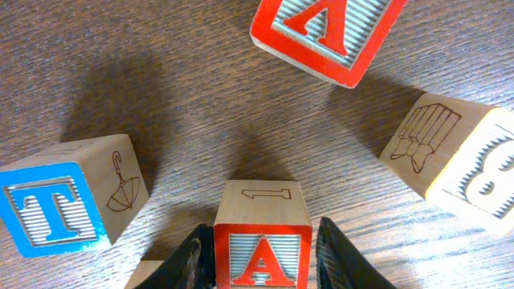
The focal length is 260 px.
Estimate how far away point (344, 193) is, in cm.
10.9
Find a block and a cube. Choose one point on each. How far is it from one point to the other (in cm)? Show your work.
Block: pixel (263, 227), depth ≈ 7.9 cm
Cube: pixel (448, 152), depth ≈ 7.2 cm
Offset in the image plane ≈ 5.7 cm
Depth offset = 7.9 - 7.2 = 0.7 cm
Straight-line distance = sqrt(offset in the image plane^2 + depth offset^2) = sqrt(5.7^2 + 0.7^2) = 5.7 cm
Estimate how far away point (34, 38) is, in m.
0.092
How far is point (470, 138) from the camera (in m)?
0.069
